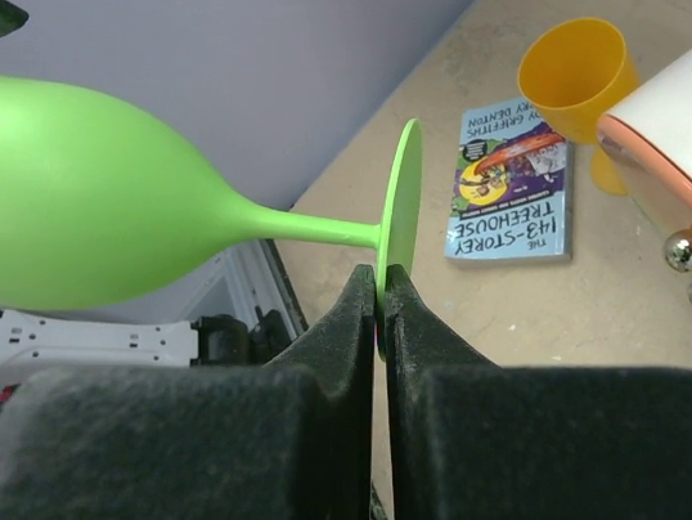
Query: Planning a pinch grasp: is the book narrower than the 200mm finger gap?
A. No B. Yes
Result: B. Yes
Query: Distance of the book from the lens?
A. 793mm B. 560mm C. 396mm
Result: B. 560mm
